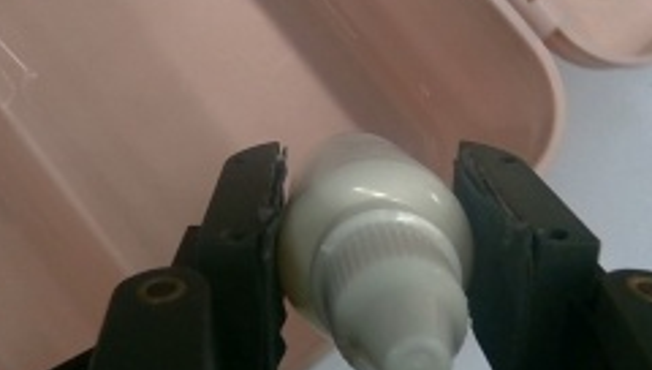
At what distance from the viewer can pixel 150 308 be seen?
0.066m

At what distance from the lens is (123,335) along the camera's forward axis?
0.062 m

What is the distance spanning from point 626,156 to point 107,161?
24.0 centimetres

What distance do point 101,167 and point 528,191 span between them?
222 mm

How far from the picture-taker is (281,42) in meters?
0.270

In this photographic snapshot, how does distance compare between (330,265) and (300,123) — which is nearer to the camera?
(330,265)

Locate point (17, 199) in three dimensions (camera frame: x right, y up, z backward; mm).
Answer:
(-138, -7, -263)

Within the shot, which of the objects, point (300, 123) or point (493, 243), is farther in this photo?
point (300, 123)

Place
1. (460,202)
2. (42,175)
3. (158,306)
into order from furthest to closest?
(42,175) > (460,202) > (158,306)

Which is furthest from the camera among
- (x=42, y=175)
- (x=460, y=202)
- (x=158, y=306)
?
(x=42, y=175)

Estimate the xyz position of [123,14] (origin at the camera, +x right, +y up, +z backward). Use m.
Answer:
(-0.094, 0.079, -0.269)

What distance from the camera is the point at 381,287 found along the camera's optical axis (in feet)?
0.239

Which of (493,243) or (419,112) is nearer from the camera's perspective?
(493,243)

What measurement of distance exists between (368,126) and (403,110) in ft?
0.058

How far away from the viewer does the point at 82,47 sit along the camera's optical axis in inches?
10.53

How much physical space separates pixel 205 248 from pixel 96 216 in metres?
0.210

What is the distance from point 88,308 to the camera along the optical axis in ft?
0.858

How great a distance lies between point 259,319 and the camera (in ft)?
0.249

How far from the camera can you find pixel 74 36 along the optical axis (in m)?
0.268

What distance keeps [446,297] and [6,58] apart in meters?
0.261

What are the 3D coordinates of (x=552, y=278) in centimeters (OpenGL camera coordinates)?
(2.8, -1.2, -7.5)

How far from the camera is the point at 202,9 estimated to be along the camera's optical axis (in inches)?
10.64

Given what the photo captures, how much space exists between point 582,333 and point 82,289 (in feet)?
0.770
